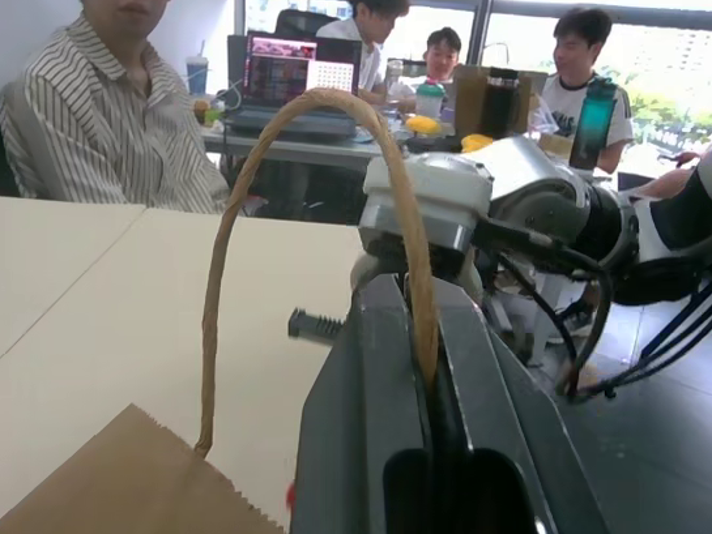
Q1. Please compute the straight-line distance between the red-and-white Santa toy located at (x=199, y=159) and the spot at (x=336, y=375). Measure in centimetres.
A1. not visible

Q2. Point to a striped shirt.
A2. (x=111, y=133)

